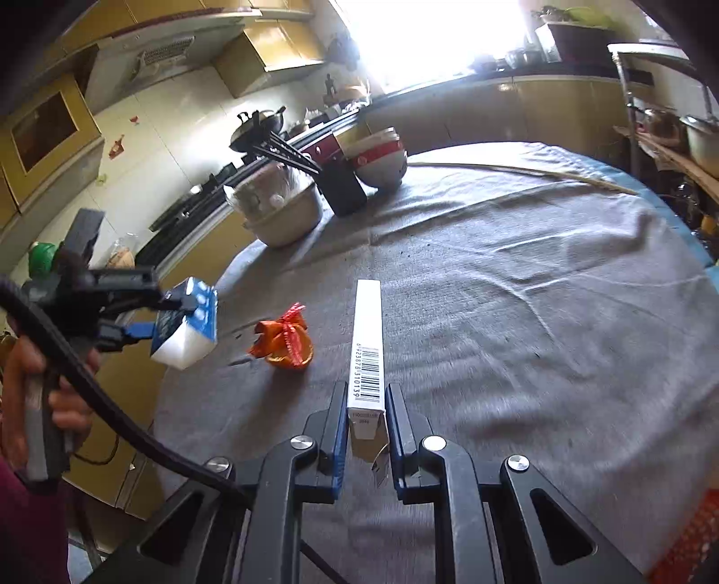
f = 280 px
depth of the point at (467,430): 16.3 cm.
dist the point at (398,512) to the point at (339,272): 29.3 cm.
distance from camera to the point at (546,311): 19.1 cm.
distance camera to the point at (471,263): 26.9 cm.
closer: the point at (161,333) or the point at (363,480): The point at (363,480).
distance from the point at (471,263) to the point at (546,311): 10.1 cm.
